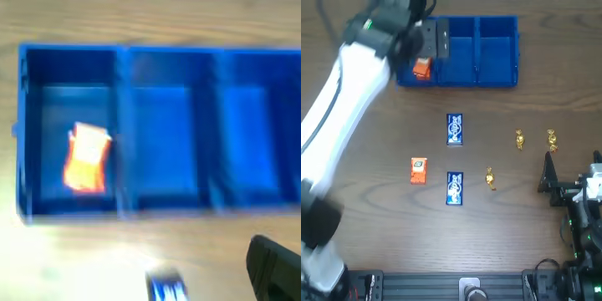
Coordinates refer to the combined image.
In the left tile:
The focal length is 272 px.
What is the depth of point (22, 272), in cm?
29.3
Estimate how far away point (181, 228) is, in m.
0.32
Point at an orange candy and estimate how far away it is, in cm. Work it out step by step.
Position in the image: (85, 159)
Edges: (67, 156), (105, 161)
Size in pixels = √((105 - 67)² + (161 - 156)²) = 38 px
Actual size ≈ 4.2 cm
Distance from the camera = focal length × actual size / size in pixels = 272 × 4.2 / 38 = 30.1 cm
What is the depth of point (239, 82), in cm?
33.8
